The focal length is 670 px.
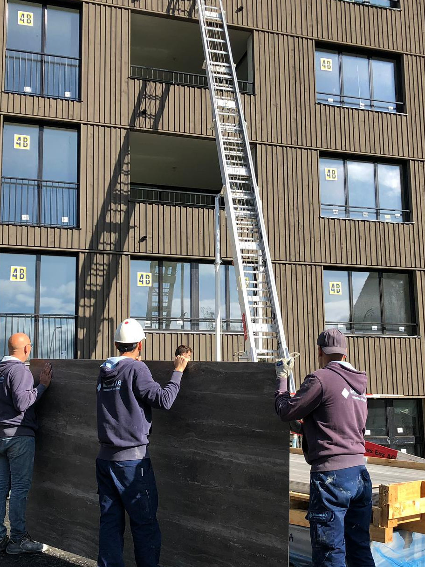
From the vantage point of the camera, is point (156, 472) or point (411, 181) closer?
point (156, 472)

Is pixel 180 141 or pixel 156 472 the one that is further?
pixel 180 141

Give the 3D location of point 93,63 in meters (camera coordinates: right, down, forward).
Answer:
(-3.10, -5.77, 18.20)

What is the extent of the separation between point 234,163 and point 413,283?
6.53m

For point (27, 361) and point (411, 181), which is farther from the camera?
point (411, 181)

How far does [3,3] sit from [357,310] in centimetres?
1232

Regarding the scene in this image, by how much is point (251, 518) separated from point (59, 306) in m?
13.0

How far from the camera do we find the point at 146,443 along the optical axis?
528cm

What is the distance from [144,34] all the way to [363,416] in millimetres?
17726

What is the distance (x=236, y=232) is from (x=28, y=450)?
26.8 ft

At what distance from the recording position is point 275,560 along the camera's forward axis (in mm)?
4522

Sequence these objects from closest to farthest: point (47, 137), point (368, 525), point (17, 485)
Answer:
1. point (368, 525)
2. point (17, 485)
3. point (47, 137)

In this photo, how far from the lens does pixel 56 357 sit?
16.9 m

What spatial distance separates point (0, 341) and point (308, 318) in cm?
789

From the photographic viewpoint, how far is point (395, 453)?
32.1 feet

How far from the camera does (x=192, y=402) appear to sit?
5.27 m

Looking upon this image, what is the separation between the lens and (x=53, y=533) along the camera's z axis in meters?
6.48

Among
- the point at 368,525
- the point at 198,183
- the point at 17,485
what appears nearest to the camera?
the point at 368,525

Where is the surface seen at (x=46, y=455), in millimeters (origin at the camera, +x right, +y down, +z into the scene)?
(-1611, 1686, 6667)

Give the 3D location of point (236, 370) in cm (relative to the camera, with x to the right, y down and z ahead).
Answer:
(18, 64, 494)

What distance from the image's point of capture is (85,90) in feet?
59.0

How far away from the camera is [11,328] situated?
1672 cm

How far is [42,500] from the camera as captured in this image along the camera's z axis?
21.9ft
